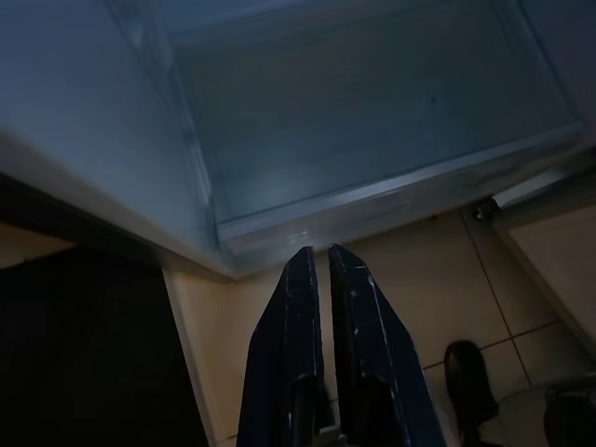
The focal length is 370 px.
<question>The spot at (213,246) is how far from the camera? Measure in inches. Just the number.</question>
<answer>15.5</answer>
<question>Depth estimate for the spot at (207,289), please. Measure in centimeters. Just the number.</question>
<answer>66.9</answer>
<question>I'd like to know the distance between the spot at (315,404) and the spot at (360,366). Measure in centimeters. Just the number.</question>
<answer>1.1</answer>
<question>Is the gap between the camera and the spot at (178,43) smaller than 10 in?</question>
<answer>No</answer>
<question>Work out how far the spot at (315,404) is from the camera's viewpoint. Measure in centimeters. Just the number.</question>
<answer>6.6</answer>
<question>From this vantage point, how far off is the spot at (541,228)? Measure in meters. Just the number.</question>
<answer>0.573</answer>
